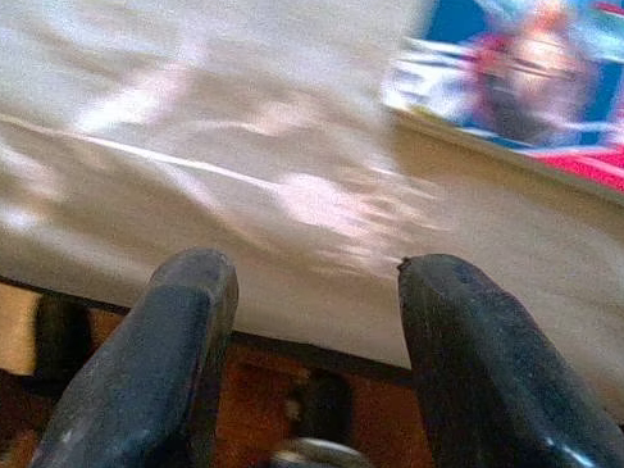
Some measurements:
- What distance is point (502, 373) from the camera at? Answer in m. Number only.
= 0.063
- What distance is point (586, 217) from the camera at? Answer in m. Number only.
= 0.210
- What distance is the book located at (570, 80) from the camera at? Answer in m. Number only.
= 0.191
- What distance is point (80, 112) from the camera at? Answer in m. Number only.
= 0.195
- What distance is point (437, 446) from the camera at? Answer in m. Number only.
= 0.083
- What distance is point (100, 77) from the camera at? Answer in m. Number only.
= 0.192
